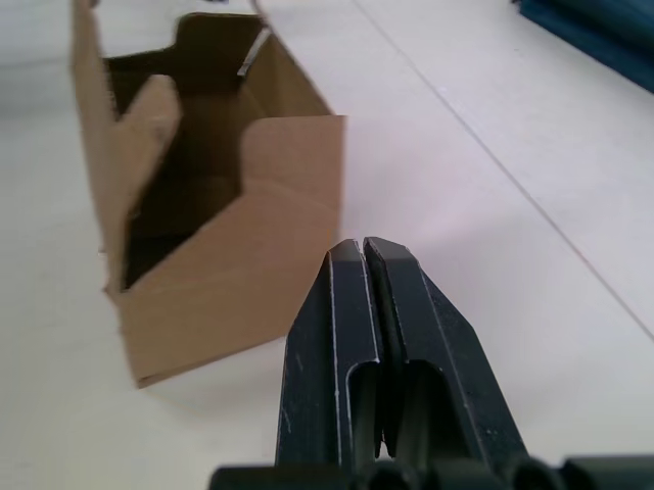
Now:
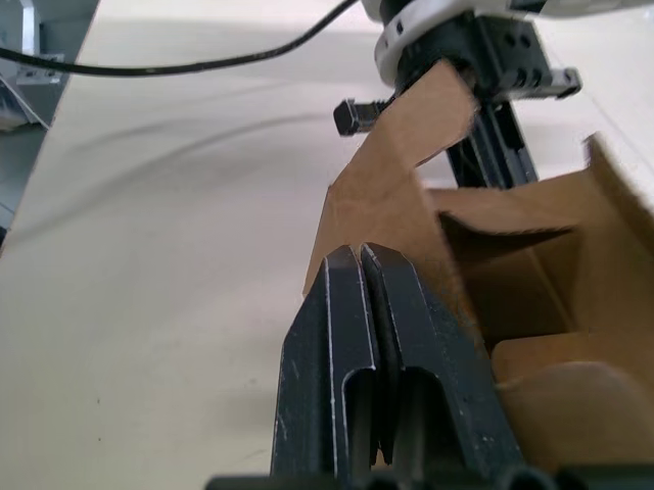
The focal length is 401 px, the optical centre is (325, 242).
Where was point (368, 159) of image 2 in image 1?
[79, 48]
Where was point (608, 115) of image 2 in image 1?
[388, 45]
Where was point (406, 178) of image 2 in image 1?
[88, 45]
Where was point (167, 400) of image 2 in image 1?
out of view
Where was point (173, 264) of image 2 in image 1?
out of view
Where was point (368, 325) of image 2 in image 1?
on the gripper
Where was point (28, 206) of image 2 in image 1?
out of view
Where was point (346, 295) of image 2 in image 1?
on the gripper
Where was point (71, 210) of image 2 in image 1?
out of view
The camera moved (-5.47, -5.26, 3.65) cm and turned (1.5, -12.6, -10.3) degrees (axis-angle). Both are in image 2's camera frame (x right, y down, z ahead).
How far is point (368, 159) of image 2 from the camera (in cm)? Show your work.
Match in image 1: (79, 48)
Lens distortion: small
Corrected for the turn = (79, 48) rotated by (-1.5, 12.6, 10.3) degrees = (222, 48)
Disparity in x = 222 - 368 = -146 px
Pixels from centre = 222 - 325 = -103 px
Depth = (focal length * move right - pixels from centre * move ahead) / disparity = (401 * (-5.47) - (-103) * 3.65) / (-146) = (-2193.47 - (-375.95)) / (-146) = -1817.52 / (-146) = 12.4 cm
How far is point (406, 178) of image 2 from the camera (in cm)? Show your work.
Match in image 1: (88, 45)
Lens distortion: small
Corrected for the turn = (88, 45) rotated by (-1.5, 12.6, 10.3) degrees = (229, 46)
Disparity in x = 229 - 406 = -177 px
Pixels from centre = 229 - 325 = -96 px
Depth = (focal length * move right - pixels from centre * move ahead) / disparity = (401 * (-5.47) - (-96) * 3.65) / (-177) = (-2193.47 - (-350.4)) / (-177) = -1843.07 / (-177) = 10.4 cm
